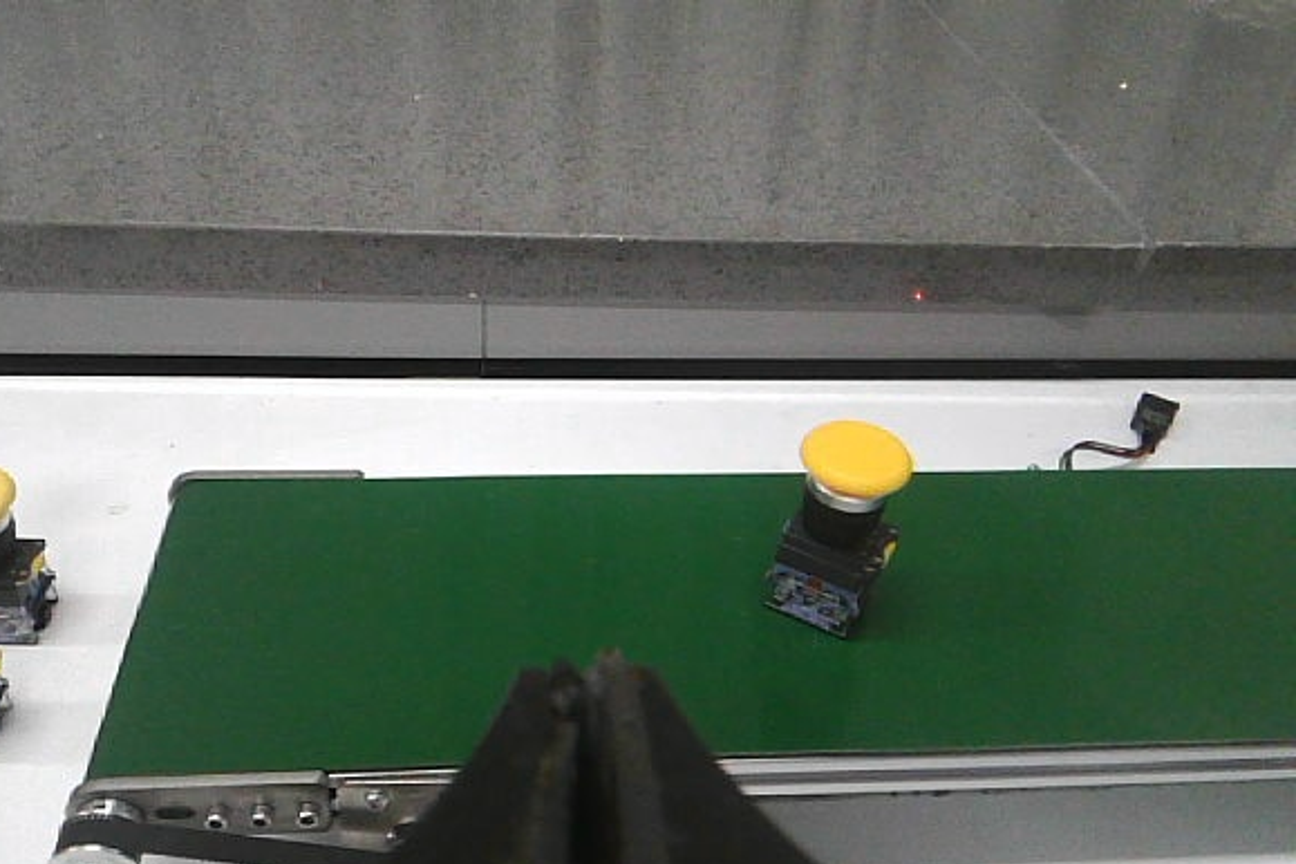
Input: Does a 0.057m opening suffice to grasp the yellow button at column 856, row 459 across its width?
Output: Yes.
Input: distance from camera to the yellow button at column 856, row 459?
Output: Approx. 38.8cm.
